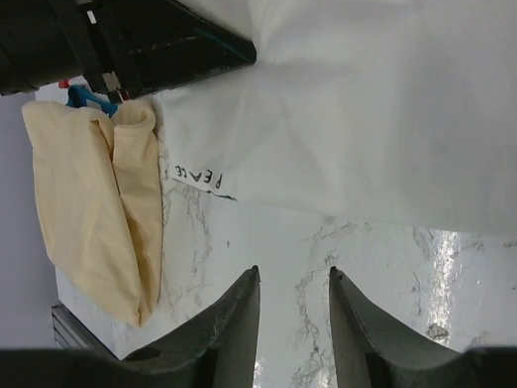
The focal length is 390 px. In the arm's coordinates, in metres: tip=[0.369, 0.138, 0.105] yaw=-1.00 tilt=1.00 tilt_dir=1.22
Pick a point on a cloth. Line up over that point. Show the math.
Cloth: pixel (95, 162)
Spot straight below the gripper: (408, 246)
Offset right in the picture ≈ -0.302 m
Offset up in the picture ≈ 0.054 m
Picture right, in the arm's axes = (cos(yaw), sin(yaw)) = (cos(-1.00), sin(-1.00)) = (0.540, -0.841)
Picture up, in the arm's axes = (-sin(yaw), cos(yaw)) = (0.841, 0.540)
Move = offset right × picture right + offset up × picture up = -0.302 × (0.540, -0.841) + 0.054 × (0.841, 0.540) = (-0.118, 0.283) m
New position = tip + move = (0.369, 0.138) + (-0.118, 0.283) = (0.251, 0.421) m
Distance to move = √((-0.118)² + 0.283²) = 0.307 m
Lined up to begin with (within 0.02 m)? 0.307 ≥ 0.02, so no
